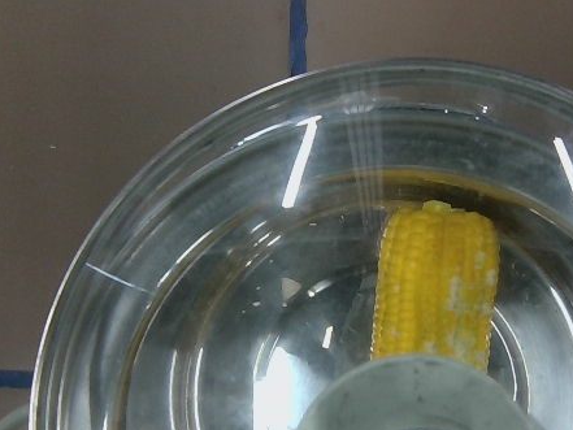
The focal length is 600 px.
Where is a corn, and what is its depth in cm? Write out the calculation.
Pixel: (435, 282)
Opposite edges: (377, 276), (497, 290)
Apparent size = √((497 - 377)² + (290 - 276)²) = 121 px
True size ≈ 5.0 cm
Distance from the camera = focal length · true size / apparent size = 600 · 5.0 / 121 = 24.8 cm
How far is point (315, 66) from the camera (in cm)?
33.0
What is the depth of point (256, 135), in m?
0.21
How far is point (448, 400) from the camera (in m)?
0.16
